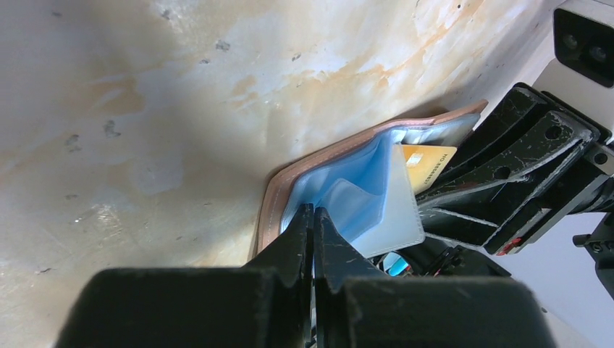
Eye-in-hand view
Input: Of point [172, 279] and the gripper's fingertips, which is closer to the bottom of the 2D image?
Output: point [172, 279]
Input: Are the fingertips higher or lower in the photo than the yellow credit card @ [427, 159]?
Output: lower
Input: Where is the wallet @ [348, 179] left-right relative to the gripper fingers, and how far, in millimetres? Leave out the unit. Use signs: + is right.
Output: +17
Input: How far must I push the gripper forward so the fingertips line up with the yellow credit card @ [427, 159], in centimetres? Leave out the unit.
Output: 3.9
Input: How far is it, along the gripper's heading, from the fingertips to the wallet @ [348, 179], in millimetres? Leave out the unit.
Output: 12
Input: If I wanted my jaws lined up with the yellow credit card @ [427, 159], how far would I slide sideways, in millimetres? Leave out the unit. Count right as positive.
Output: +65
